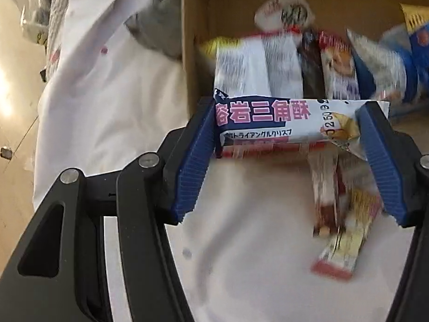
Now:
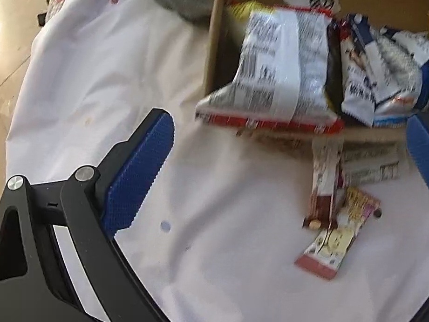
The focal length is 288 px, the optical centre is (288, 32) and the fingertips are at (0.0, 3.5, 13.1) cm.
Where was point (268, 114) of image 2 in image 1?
[251, 144]
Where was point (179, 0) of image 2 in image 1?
[160, 41]
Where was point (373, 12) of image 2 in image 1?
[349, 14]
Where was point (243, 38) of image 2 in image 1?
[214, 77]
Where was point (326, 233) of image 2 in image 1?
[336, 238]
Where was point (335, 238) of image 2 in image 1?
[345, 242]
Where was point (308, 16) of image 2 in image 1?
[275, 40]
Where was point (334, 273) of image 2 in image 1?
[350, 274]
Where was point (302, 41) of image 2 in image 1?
[272, 66]
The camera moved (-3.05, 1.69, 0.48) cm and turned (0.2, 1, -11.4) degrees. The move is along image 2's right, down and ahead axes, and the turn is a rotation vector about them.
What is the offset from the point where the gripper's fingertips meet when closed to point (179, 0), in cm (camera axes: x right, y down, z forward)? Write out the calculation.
Match in image 1: (160, 41)
Lens distortion: too large to triangulate
Depth ≈ 30.1 cm
Right of the camera ≈ -12.1 cm
Down from the camera ≈ -3.5 cm
From the fingertips = (right, down, depth) - fingertips = (-12.1, -3.5, 30.1) - (0.0, 3.5, 13.1) = (-12.1, -7.0, 17.0) cm
Between the fingers? no
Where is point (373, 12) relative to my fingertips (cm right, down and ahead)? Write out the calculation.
Match in image 1: (349, 14)
Lens distortion: small
Without the rotation = (349, 14) rotated by (-0.2, -1, 11.4) degrees = (346, 27)
Disparity in x = 346 - 373 = -27 px
Pixels from centre = 346 - 288 = 58 px
Depth = (focal length × move right - pixels from centre × move ahead) / disparity = (288 × (-3.05) - 58 × 0.48) / (-27) = (-878.4 - 27.84) / (-27) = -906.24 / (-27) = 33.6 cm
Right of the camera ≈ 10.2 cm
Down from the camera ≈ -2.4 cm
From the fingertips = (right, down, depth) - fingertips = (10.2, -2.4, 33.6) - (0.0, 3.5, 13.1) = (10.2, -5.9, 20.5) cm
Between the fingers? no
